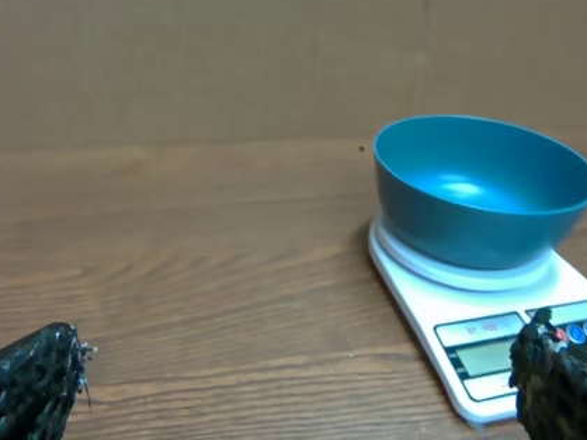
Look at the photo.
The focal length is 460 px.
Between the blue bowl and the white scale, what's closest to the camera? The white scale.
